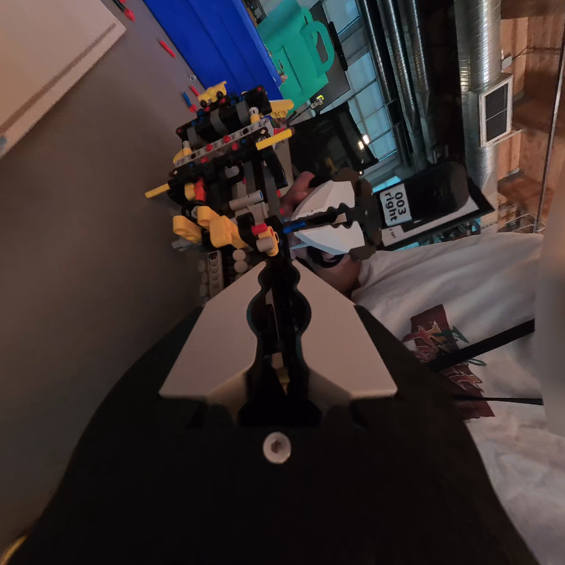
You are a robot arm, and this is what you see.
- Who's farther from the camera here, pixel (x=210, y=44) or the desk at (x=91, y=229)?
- pixel (x=210, y=44)
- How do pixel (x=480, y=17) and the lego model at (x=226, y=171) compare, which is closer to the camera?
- the lego model at (x=226, y=171)
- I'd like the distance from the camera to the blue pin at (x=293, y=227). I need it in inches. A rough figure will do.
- 6 inches
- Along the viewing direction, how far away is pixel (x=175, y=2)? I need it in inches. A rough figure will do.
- 12 inches
